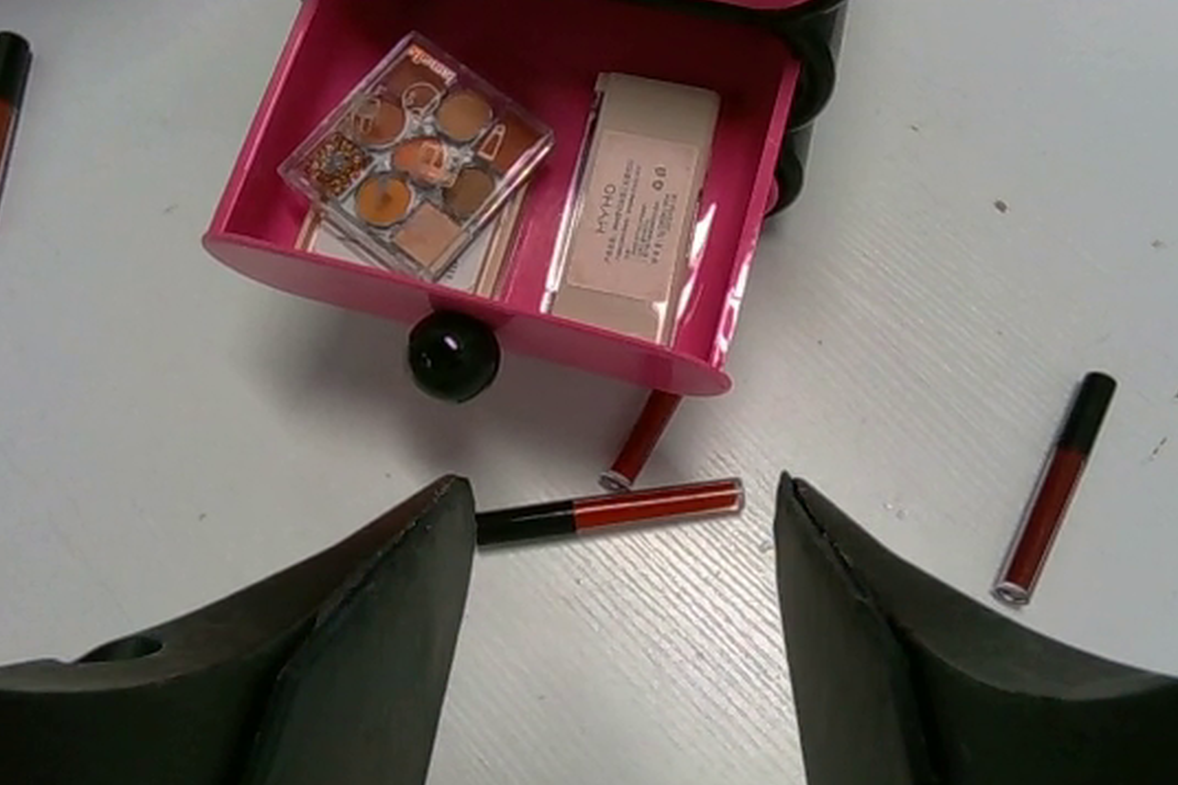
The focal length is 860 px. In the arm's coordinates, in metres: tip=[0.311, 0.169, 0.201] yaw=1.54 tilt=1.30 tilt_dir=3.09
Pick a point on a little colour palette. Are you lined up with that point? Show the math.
Little colour palette: at (418, 159)
Going straight down, the gripper lands at: (618, 647)
Offset right in the image ≈ -0.073 m
Offset up in the image ≈ 0.152 m
Image right, in the arm's axes = (cos(yaw), sin(yaw)) = (cos(1.54), sin(1.54)) = (0.031, 1.000)
Image up, in the arm's axes = (-sin(yaw), cos(yaw)) = (-1.000, 0.031)
Move = offset right × image right + offset up × image up = -0.073 × (0.031, 1.000) + 0.152 × (-1.000, 0.031) = (-0.154, -0.068) m
New position = tip + move = (0.311, 0.169) + (-0.154, -0.068) = (0.157, 0.101) m
Distance to move = √((-0.154)² + (-0.068)²) = 0.168 m
Lined up (within 0.02 m)? 0.168 ≥ 0.02, so no
